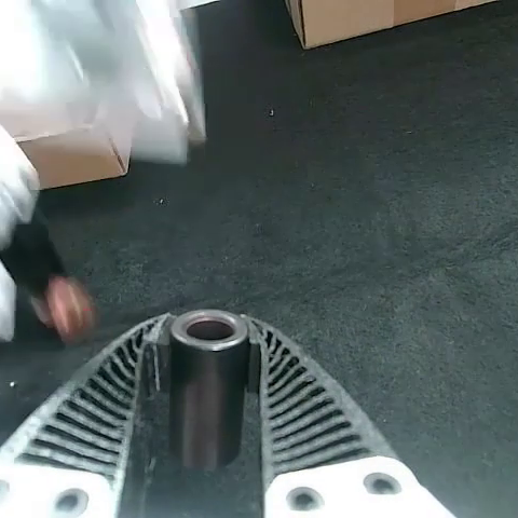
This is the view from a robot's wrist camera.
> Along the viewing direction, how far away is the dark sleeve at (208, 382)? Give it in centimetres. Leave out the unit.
12.0
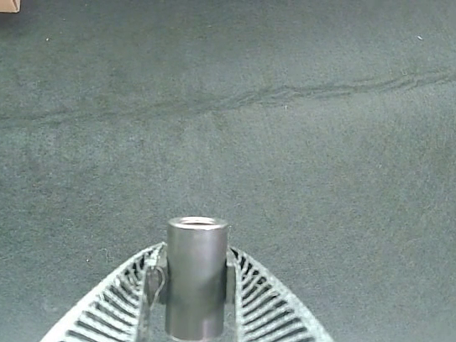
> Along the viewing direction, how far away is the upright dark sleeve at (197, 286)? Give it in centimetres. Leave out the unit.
12.0
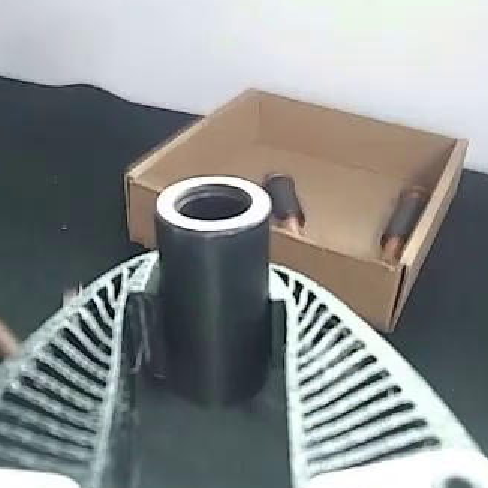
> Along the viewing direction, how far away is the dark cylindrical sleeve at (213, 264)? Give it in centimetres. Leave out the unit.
11.3
